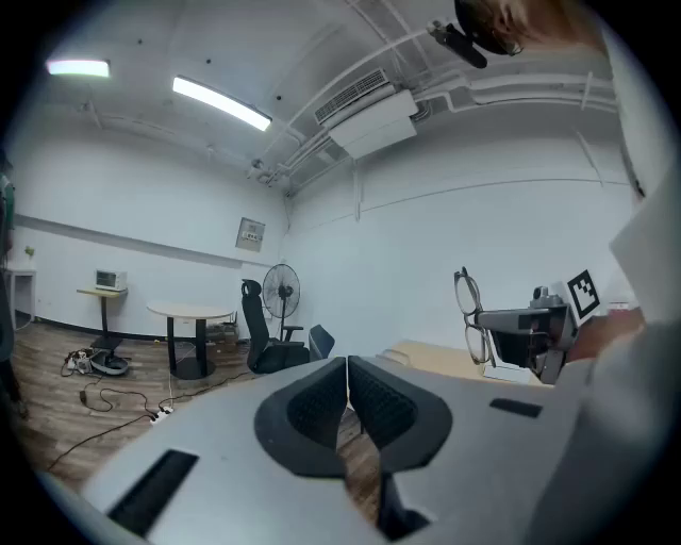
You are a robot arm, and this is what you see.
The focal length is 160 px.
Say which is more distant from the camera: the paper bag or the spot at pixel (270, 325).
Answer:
Paper bag not visible.
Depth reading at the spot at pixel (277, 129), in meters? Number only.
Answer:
1.76
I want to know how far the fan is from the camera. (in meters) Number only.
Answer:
2.28
